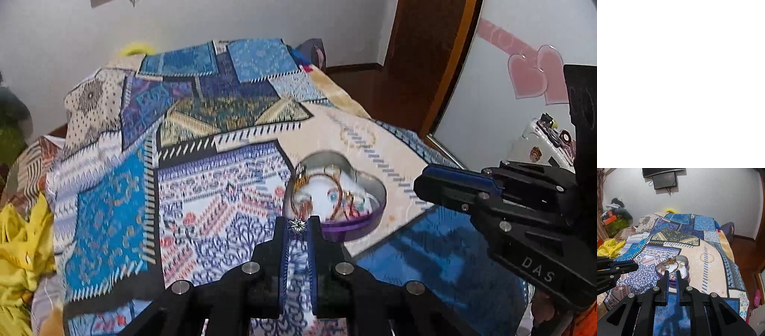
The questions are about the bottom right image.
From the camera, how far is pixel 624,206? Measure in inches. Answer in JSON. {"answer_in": 49}
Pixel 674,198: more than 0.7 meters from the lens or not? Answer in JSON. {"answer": true}
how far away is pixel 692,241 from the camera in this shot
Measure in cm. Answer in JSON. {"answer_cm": 37}
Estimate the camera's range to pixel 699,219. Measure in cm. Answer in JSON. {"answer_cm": 70}
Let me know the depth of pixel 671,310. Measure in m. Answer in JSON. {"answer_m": 0.14}
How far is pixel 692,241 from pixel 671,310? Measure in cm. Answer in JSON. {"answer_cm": 30}
